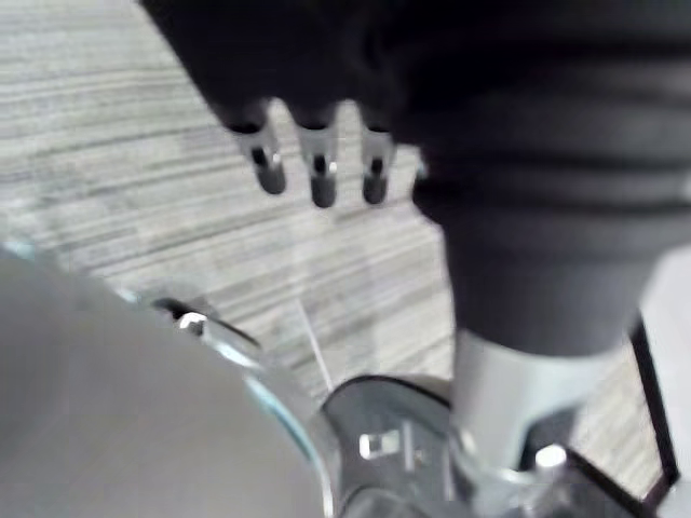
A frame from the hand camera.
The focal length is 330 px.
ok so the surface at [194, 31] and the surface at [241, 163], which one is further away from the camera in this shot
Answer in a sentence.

That's the surface at [241, 163].

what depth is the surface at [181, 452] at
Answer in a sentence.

The surface at [181, 452] sits about 10.4 cm away.

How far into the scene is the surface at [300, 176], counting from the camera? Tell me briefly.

Looks like 61.1 cm.

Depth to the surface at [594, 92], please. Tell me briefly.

Roughly 4.3 cm from the viewpoint.

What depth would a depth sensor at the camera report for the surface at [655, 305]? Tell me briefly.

97.8 cm or so.

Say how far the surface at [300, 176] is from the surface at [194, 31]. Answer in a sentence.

It comes to 55.6 cm.

